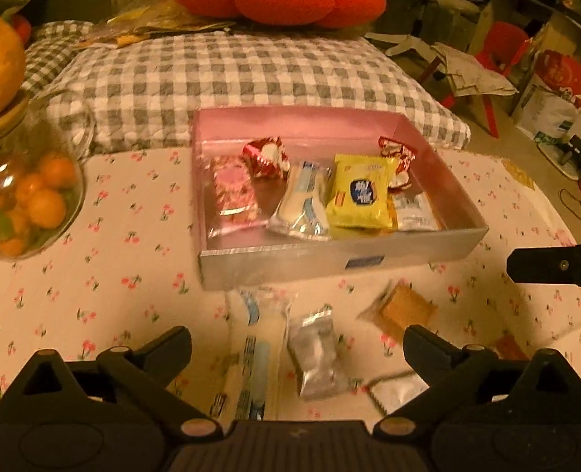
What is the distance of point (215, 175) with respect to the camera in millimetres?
290

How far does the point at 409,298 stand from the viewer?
241 millimetres

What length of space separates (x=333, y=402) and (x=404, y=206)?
0.639 ft

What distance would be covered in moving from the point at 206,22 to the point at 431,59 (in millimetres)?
1571

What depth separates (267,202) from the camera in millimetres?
302

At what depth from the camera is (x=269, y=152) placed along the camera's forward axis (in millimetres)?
300

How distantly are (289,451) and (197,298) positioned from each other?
20.8cm

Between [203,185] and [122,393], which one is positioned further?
[203,185]

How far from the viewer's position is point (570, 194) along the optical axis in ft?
3.544

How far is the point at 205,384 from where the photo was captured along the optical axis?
8.08 inches

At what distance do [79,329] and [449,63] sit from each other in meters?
1.363

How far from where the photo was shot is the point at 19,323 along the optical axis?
8.04 inches

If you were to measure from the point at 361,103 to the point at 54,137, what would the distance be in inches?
13.79

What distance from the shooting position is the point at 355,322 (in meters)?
0.246

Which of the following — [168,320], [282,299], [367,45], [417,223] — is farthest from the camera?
[367,45]

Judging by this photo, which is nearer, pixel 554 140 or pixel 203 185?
pixel 203 185

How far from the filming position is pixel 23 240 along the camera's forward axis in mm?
235

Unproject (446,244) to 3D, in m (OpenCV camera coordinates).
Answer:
(0.136, 0.007, 0.273)

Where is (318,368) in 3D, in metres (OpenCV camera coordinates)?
(0.018, 0.088, 0.211)

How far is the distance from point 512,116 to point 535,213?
149.3cm

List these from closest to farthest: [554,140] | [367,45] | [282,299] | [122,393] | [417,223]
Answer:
[122,393] < [282,299] < [417,223] < [367,45] < [554,140]

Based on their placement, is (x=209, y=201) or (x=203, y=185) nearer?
(x=209, y=201)

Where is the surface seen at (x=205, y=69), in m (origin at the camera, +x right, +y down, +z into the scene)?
(-0.101, -0.197, 0.355)
